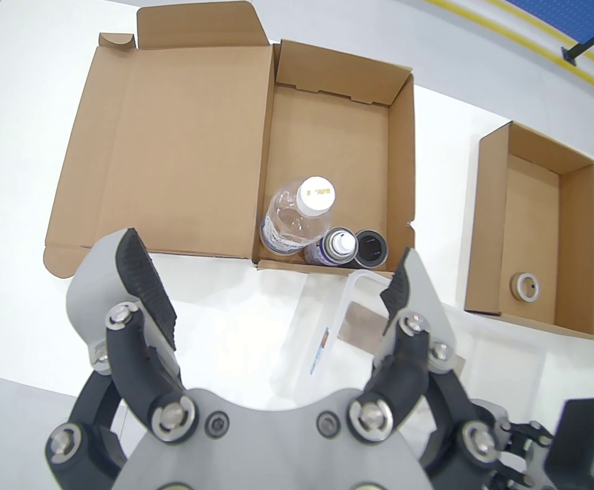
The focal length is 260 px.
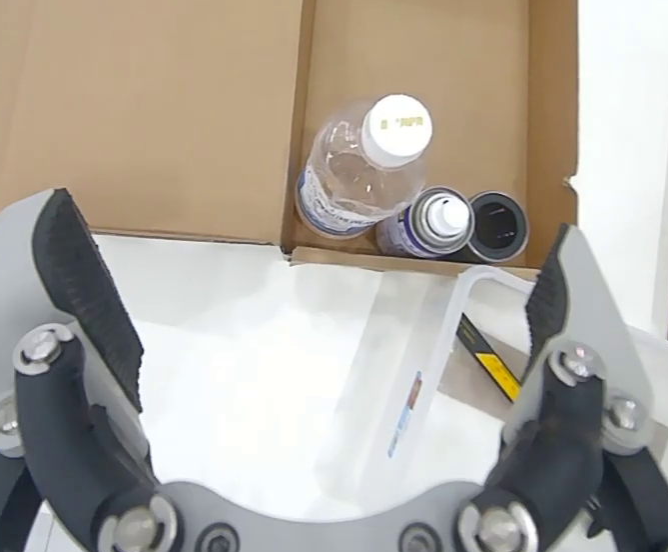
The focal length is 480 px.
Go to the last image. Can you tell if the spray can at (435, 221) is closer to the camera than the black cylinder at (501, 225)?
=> Yep
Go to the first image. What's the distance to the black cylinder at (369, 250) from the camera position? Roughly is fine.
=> 35 centimetres
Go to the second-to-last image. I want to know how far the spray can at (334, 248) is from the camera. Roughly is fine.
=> 30 centimetres
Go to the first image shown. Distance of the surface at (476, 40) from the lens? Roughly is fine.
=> 167 centimetres
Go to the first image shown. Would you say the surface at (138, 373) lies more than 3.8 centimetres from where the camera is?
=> Yep
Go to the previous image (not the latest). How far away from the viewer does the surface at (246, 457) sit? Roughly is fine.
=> 5 centimetres
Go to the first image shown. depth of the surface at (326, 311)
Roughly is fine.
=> 39 centimetres
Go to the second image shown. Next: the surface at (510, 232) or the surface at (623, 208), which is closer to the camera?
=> The surface at (510, 232)
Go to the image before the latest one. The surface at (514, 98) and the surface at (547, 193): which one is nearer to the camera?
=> The surface at (547, 193)
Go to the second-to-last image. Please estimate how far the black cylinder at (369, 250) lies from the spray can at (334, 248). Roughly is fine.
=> 7 centimetres
